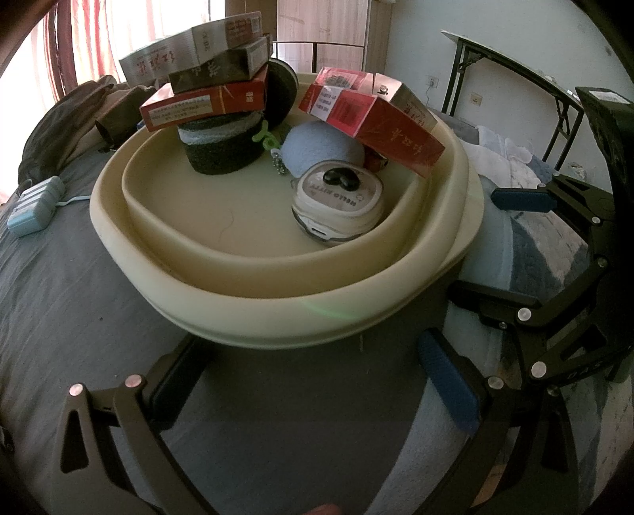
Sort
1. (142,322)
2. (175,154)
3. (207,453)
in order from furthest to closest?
(175,154) → (142,322) → (207,453)

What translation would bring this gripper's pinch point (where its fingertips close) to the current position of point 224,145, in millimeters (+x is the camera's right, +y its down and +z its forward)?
(-65, -121, 22)

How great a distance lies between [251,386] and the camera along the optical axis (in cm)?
10.7

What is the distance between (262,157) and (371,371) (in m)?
0.173

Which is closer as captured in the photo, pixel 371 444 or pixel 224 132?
pixel 371 444

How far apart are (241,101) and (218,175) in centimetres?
6.2

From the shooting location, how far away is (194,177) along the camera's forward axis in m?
0.167

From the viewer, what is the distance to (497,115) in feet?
4.306

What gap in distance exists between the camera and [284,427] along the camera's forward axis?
0.095 m

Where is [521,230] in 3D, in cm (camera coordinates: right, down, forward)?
(20.2, -3.3, 17.0)

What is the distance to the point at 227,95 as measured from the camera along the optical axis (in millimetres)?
121

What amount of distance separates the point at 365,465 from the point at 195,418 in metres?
0.086

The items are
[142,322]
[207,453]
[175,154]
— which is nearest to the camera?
[207,453]

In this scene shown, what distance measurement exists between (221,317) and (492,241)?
198 millimetres

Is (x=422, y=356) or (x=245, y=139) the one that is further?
(x=245, y=139)

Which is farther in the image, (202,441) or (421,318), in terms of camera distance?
(421,318)

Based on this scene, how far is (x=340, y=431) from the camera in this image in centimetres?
9.4

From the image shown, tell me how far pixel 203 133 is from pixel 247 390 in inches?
6.52

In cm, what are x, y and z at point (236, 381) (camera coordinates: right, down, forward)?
(-3.9, 5.9, 10.7)

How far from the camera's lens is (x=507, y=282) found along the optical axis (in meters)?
0.135

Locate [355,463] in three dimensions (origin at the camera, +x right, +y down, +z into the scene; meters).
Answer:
(0.019, 0.093, 0.084)

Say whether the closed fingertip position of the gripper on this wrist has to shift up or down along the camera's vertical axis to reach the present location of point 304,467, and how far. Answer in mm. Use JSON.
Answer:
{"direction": "down", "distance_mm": 59}

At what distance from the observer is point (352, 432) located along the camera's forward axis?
94mm

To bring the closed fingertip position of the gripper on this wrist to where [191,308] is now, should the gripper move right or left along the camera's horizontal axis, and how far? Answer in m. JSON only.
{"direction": "left", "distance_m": 0.042}

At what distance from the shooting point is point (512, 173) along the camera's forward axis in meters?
0.221

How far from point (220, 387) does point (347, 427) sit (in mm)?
66

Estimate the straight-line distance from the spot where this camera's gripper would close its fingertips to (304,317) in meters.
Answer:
0.058
